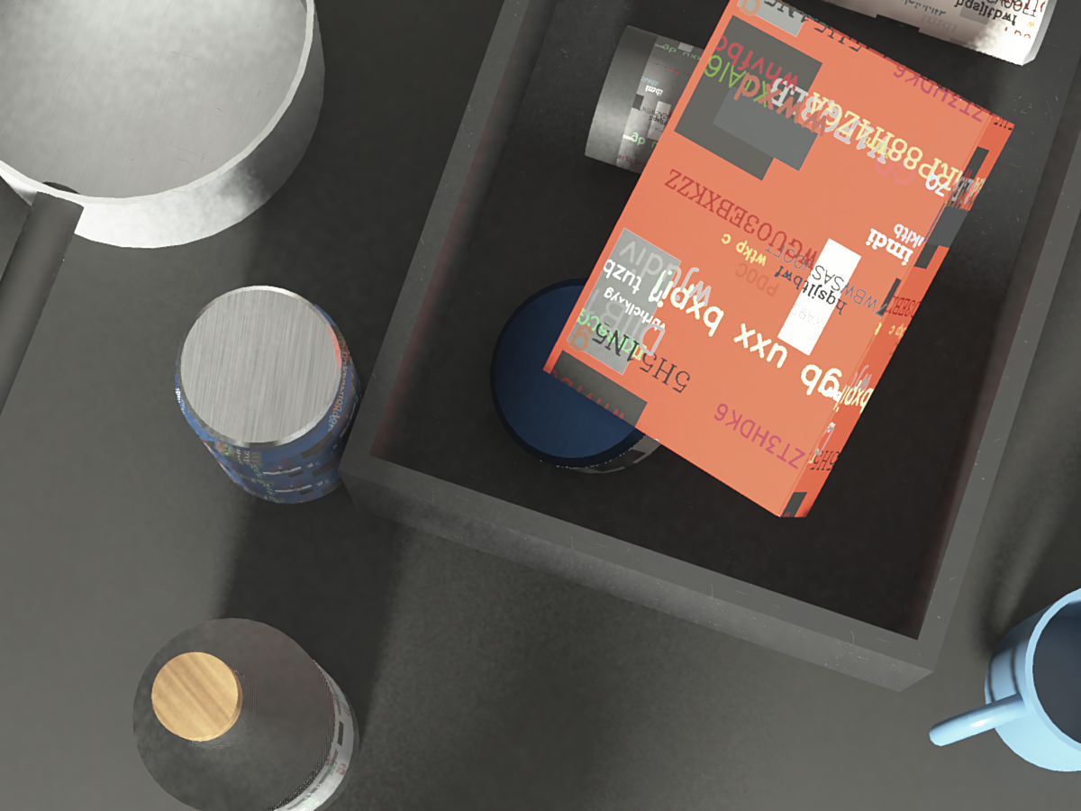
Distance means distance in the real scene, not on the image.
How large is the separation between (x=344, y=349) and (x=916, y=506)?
288mm

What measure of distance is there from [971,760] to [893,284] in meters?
0.25

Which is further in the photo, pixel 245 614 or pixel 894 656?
pixel 245 614

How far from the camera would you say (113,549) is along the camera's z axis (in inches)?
52.31

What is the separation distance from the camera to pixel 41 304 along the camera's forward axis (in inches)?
49.22

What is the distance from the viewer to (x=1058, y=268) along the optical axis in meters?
1.23

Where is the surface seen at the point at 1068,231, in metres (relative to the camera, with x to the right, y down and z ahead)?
(0.223, -0.073, 1.229)

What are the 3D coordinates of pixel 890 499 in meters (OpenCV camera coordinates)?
(0.159, 0.043, 1.328)

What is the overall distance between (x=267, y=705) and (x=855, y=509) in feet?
1.15

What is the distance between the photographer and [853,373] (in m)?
1.20

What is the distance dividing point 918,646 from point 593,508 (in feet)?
0.63

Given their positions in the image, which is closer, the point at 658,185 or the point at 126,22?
the point at 658,185

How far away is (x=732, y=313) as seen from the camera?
122.5 centimetres

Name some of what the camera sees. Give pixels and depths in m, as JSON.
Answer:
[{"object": "bottle", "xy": [243, 721], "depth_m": 1.053}, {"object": "book", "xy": [776, 250], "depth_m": 1.217}]

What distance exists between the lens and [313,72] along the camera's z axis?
130.0cm

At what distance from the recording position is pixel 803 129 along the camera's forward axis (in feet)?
3.98

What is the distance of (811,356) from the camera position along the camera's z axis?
1208 mm

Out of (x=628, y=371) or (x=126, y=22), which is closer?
(x=628, y=371)
